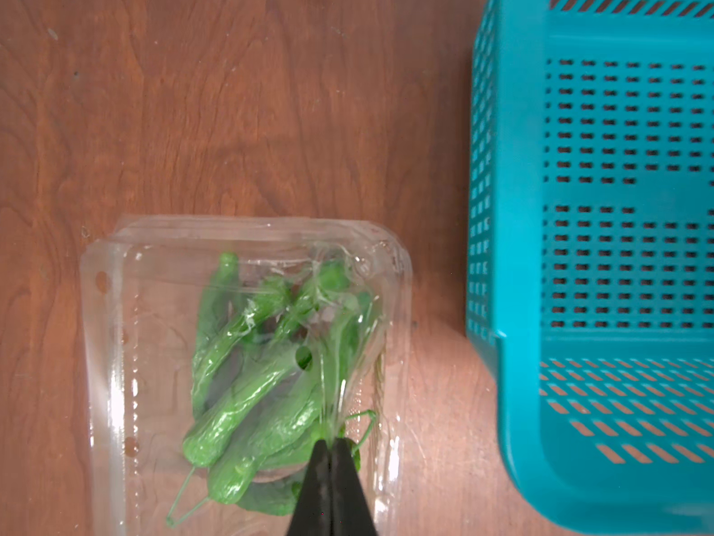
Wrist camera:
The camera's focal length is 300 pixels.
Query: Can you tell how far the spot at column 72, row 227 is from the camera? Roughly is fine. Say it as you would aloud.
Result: eighteen centimetres
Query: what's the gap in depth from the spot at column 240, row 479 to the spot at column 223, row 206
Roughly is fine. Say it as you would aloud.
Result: four centimetres
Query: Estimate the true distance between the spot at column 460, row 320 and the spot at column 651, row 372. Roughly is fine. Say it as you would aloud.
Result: eleven centimetres
